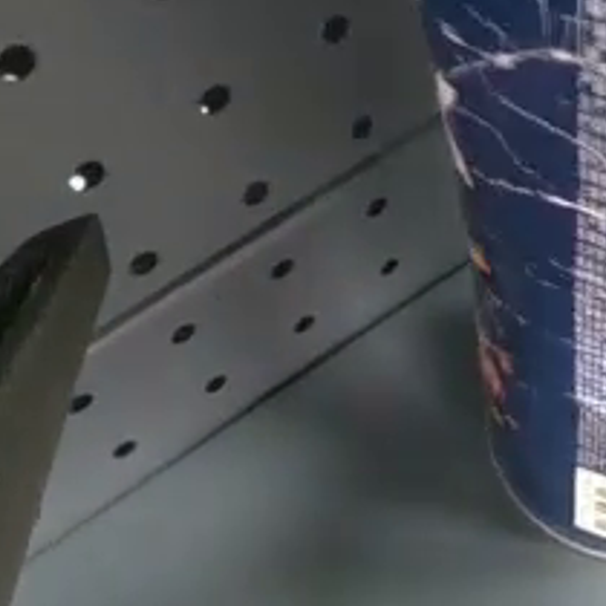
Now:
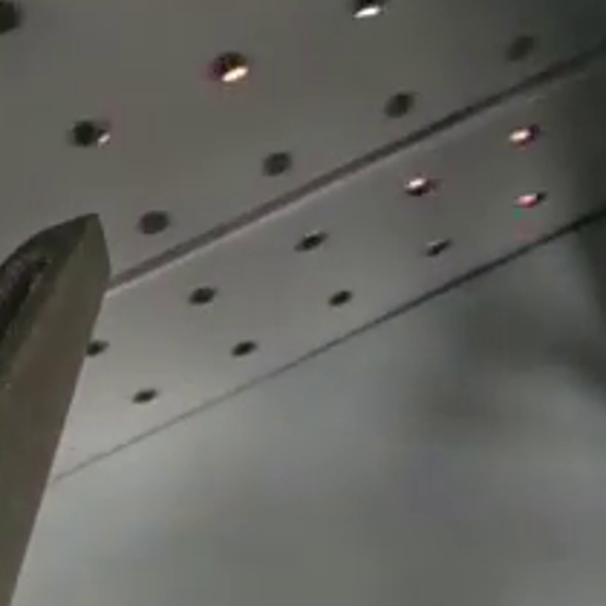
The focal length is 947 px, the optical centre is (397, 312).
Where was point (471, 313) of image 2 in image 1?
[345, 381]
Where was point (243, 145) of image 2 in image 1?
hidden
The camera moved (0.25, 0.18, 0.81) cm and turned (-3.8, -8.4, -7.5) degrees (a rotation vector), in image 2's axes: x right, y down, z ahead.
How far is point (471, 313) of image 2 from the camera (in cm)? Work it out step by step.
Same point in image 1: (345, 381)
Lens distortion: small
Without the rotation = (345, 381) rotated by (3.8, 8.4, 7.5) degrees = (479, 320)
Disparity in x = 479 − 471 = 8 px, too small to triangulate
Depth by eye ≈ 21.9 cm
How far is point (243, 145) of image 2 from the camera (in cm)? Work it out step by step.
Same point in image 1: hidden, so can't triangulate
Depth by eye ≈ 16.4 cm
